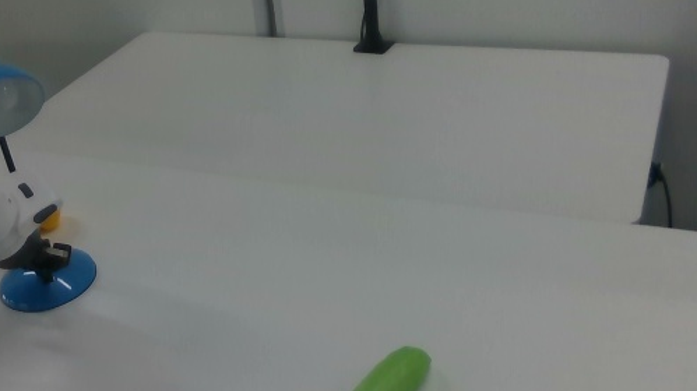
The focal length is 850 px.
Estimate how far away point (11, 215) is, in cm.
98.4
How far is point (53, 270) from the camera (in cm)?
115.2
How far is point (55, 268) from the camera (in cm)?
114.4
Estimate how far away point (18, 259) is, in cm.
105.6
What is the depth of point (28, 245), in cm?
105.4
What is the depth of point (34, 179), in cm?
103.2
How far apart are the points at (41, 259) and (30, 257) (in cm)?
3.7
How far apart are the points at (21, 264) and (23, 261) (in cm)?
0.5
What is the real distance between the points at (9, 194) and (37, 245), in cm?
10.4
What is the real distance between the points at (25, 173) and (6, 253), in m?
0.100
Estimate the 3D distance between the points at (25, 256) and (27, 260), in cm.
1.2
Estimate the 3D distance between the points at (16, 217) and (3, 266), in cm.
9.8
